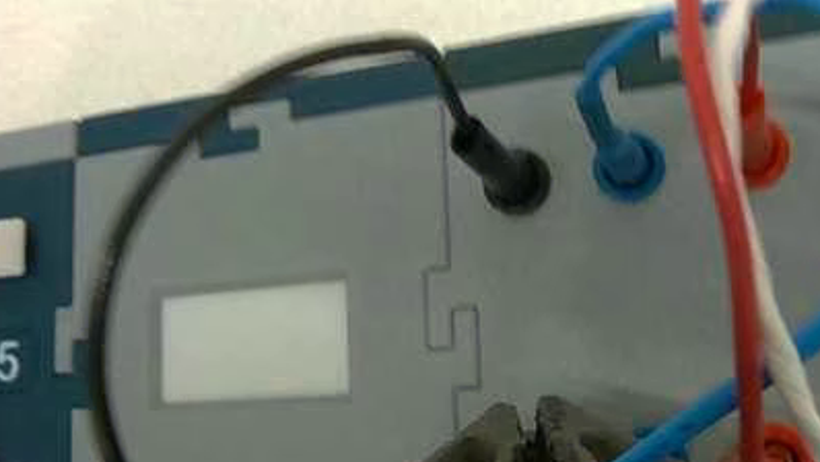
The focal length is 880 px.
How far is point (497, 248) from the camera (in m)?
0.181
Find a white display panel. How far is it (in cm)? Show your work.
Position in the image: (254, 339)
Endpoints: (250, 289), (256, 399)
Size in pixels = √((256 − 250)² + (399 − 289)²) = 110 px
Real size ≈ 2.5 cm
Depth = focal length × real size ÷ size in pixels = 880 × 2.5 ÷ 110 = 20.0 cm
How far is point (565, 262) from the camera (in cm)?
17.6
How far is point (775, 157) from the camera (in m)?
0.163
